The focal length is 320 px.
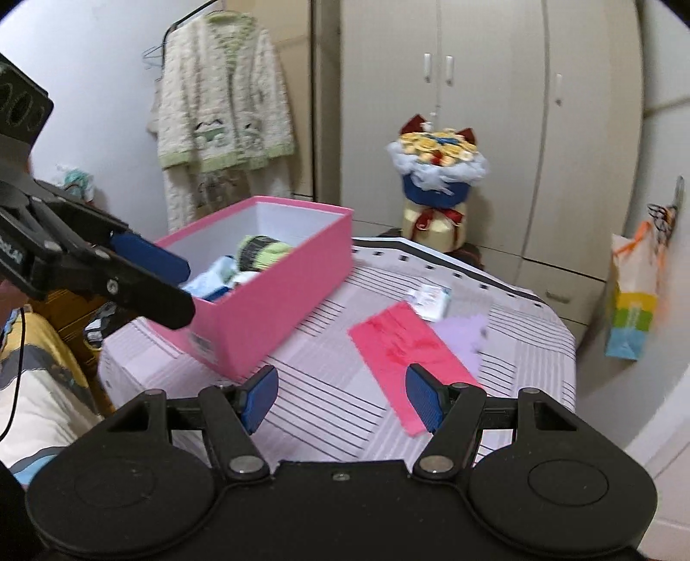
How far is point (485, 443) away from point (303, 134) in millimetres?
1348

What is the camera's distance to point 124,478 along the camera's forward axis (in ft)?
0.143

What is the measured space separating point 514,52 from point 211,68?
40.37 inches

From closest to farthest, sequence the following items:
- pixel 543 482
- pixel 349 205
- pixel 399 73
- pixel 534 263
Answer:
pixel 543 482 < pixel 399 73 < pixel 534 263 < pixel 349 205

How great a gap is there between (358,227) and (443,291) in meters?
0.833

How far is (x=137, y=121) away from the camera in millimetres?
1206

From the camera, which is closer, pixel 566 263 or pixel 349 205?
pixel 566 263

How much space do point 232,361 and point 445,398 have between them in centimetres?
27.4

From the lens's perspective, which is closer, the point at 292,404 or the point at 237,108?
the point at 292,404

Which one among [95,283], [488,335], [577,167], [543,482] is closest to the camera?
[543,482]

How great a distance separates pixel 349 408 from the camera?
0.323m

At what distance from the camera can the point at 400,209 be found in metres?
1.130

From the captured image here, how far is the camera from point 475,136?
87.3 centimetres

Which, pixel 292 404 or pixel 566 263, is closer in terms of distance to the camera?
pixel 292 404

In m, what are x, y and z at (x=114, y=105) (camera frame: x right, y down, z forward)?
(-1.106, -0.947, 1.058)

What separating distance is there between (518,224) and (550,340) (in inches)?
26.82

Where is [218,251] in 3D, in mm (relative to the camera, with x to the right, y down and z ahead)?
(-210, -83, 526)

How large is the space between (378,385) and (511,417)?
274 mm

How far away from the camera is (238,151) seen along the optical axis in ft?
3.572

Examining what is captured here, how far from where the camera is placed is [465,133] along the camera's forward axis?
78.6 centimetres

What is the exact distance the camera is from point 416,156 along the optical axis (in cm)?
76.1

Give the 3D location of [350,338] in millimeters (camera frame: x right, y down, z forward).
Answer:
(13, 50, 419)

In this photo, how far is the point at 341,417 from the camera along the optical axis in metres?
0.312
